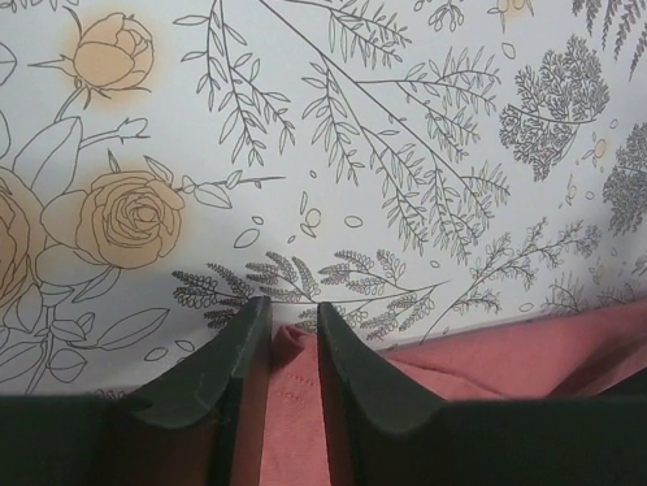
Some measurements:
Between point 508,216 and point 299,139, the greater distance from the camera belongs to point 508,216.
Depth comparison of point 568,52 and point 147,24: the farther is point 568,52.
Along the optical axis, point 547,163 is offset behind point 231,176 by 3.3 in.
The distance from the camera to point 506,91 is 7.8 in.
